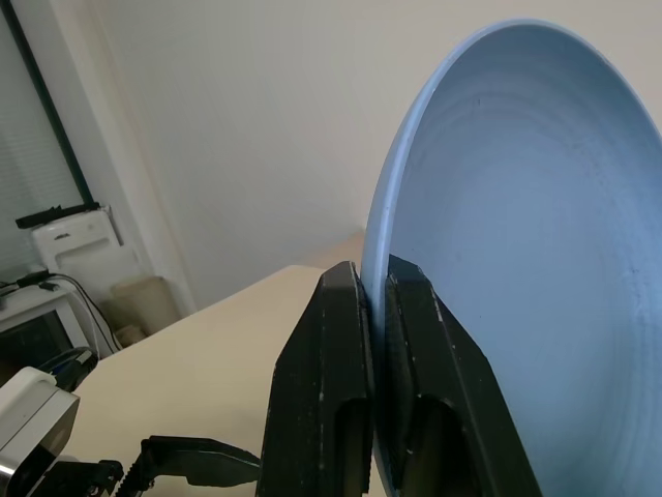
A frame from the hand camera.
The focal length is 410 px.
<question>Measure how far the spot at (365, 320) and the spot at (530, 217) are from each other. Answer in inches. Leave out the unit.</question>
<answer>4.3</answer>
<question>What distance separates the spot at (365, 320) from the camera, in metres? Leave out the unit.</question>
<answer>0.071</answer>
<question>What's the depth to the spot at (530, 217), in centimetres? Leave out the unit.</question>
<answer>15.2</answer>
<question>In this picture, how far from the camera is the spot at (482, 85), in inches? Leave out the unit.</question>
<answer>5.1</answer>
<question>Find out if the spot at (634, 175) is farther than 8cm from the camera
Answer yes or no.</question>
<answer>Yes.</answer>
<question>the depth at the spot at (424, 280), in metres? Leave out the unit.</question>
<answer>0.076</answer>
